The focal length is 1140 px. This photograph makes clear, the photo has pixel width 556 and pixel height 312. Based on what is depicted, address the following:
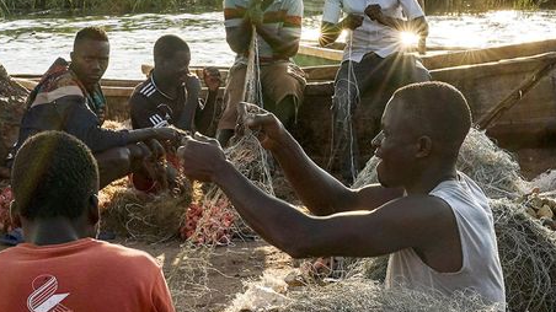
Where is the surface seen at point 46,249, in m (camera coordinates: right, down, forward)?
(-0.53, 0.21, 2.62)

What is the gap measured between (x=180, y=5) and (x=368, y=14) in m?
13.7

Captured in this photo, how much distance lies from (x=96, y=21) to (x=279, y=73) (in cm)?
1221

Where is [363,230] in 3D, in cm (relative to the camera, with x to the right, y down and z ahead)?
(22, 20, 299)

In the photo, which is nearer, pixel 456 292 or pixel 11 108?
pixel 456 292

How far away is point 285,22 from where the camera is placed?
27.3 feet

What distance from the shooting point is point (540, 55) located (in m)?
8.42

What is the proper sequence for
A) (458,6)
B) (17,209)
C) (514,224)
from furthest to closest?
(458,6) → (514,224) → (17,209)

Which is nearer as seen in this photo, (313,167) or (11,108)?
(313,167)

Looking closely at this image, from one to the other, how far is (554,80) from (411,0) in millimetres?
1562

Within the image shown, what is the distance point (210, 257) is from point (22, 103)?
2.66 m

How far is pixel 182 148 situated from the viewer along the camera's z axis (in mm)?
3203

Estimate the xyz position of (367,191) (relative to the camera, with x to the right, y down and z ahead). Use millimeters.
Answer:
(283, 111, 3606)

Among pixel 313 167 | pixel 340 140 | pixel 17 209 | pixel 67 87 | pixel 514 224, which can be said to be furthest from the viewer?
pixel 340 140

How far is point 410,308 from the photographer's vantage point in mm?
2622

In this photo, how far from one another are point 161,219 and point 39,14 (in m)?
14.7

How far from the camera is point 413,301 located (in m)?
2.66

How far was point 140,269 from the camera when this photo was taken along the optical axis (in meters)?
2.64

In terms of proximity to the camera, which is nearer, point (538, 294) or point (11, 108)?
point (538, 294)

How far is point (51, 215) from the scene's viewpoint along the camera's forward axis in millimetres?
2702

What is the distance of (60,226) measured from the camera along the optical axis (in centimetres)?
270

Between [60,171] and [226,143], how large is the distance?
4852mm

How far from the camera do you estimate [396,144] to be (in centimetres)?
320
